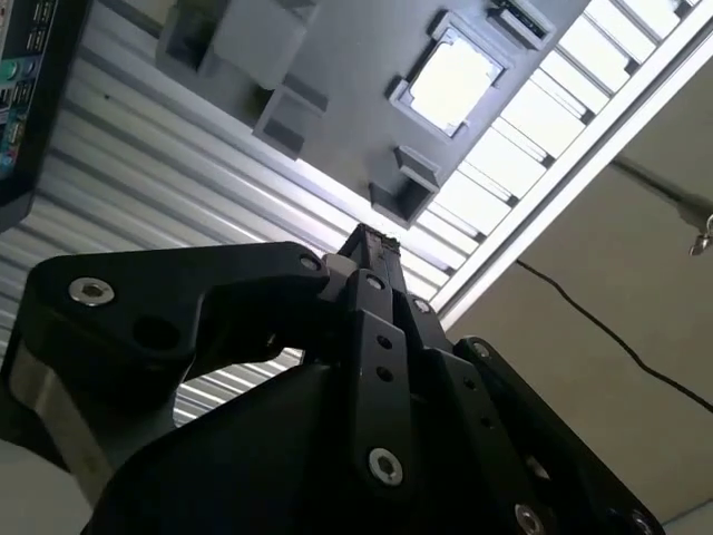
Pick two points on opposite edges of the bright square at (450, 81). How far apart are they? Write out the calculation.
Physical span: about 4.2 cm
Edges: (426, 63), (477, 101)
Span in pixels = sqrt((477 - 426)^2 + (101 - 63)^2) = 64 px
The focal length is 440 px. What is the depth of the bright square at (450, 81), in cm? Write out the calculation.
Depth = focal length * physical span / span in pixels = 440 * 4.2 / 64 = 28.9 cm
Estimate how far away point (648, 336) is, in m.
1.457
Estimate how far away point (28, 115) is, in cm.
29.2
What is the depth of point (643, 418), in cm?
170.0
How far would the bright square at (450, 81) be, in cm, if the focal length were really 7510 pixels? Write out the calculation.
Depth = focal length * physical span / span in pixels = 7510 * 4.2 / 64 = 492.8 cm
